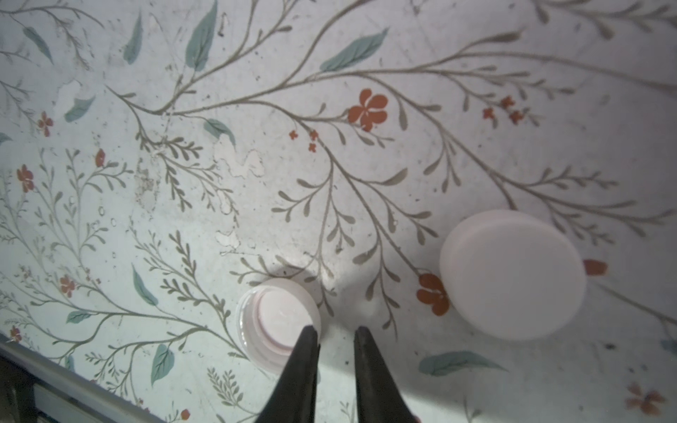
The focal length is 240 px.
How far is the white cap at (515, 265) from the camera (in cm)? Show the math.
Physical span ≈ 3.8 cm
Edges: (483, 331), (539, 220)
Span in the image = sqrt((539 - 483)^2 + (331 - 220)^2) = 124 px
Distance from the camera = focal length * physical span / span in the image = 240 * 3.8 / 124 = 7.4 cm
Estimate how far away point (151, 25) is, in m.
0.121
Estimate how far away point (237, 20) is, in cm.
10.7
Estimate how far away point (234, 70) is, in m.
0.110
